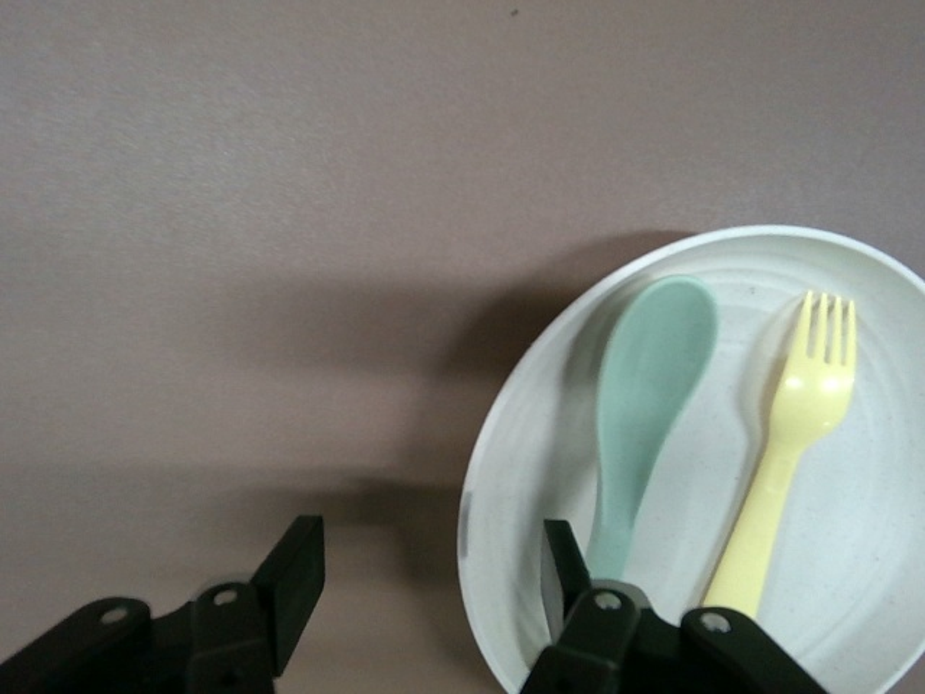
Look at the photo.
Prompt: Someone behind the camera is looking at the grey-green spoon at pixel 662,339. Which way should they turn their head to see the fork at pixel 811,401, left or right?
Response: right

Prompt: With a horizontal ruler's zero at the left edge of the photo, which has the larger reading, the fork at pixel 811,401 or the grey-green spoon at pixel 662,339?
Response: the fork

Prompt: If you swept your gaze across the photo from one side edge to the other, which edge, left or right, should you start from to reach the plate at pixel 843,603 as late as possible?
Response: left

